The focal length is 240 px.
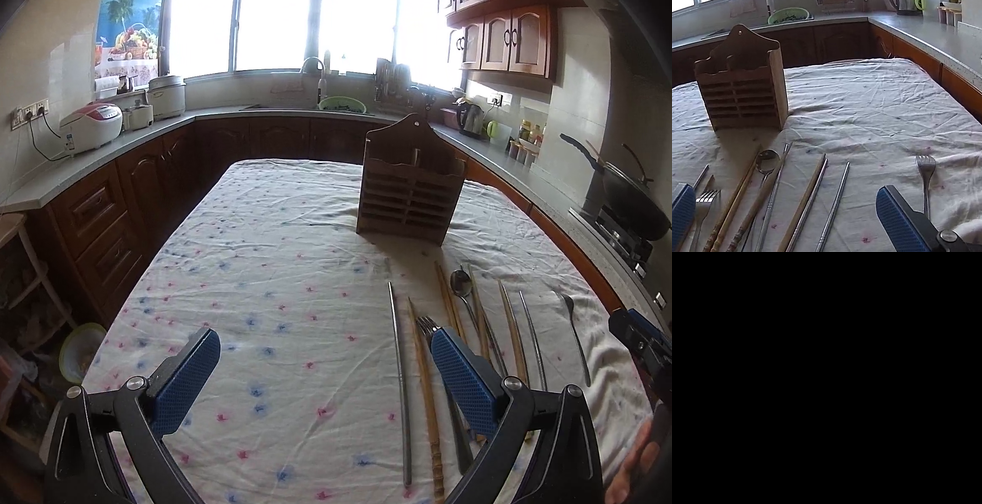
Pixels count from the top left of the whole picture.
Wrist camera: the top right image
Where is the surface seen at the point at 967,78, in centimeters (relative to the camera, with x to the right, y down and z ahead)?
(33.5, -10.5, 48.3)

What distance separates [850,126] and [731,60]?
0.229 m

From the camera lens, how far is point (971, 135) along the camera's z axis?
0.345 m

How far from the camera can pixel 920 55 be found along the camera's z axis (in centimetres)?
76.2

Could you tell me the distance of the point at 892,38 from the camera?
103.0 cm

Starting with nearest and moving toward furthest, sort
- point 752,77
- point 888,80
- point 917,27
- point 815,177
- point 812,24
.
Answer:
point 815,177
point 752,77
point 888,80
point 917,27
point 812,24

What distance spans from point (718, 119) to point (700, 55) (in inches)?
50.99

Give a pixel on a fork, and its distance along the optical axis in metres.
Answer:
[704, 202], 0.262 metres

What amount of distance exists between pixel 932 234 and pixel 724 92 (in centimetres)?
38.9

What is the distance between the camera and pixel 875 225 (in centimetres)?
23.4

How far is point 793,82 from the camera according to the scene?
607 millimetres

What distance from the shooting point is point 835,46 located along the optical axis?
1.472m

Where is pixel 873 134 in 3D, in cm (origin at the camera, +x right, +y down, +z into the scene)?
(7.6, 1.3, 38.0)

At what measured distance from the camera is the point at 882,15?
1.387m

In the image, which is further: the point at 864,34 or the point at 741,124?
the point at 864,34

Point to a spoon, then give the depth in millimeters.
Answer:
(767, 159), 317 millimeters

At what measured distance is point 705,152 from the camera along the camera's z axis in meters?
0.360

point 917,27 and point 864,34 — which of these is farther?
point 864,34

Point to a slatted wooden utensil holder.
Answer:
(745, 97)

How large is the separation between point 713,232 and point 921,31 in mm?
974
